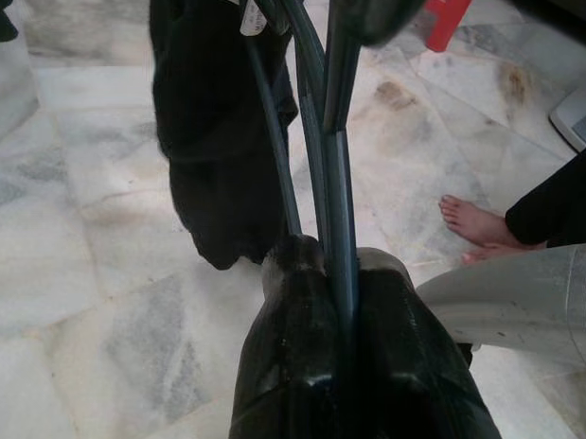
the spot at x=448, y=187 vs the spot at x=496, y=103 nearer camera: spot at x=448, y=187
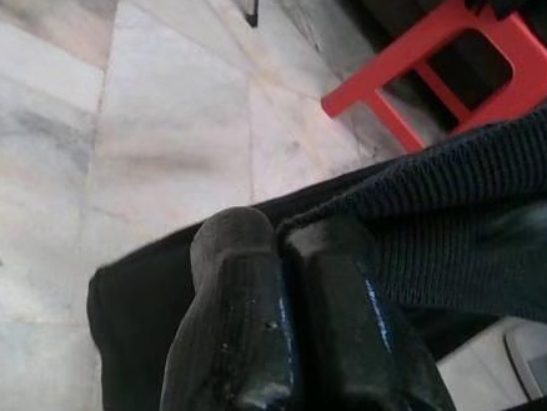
the spot at x=220, y=30 vs the spot at x=80, y=181 nearer camera: spot at x=80, y=181
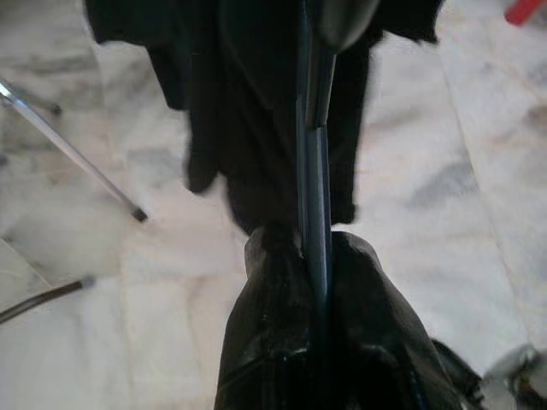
the spot at x=81, y=51 vs the spot at x=326, y=113 nearer camera: spot at x=326, y=113
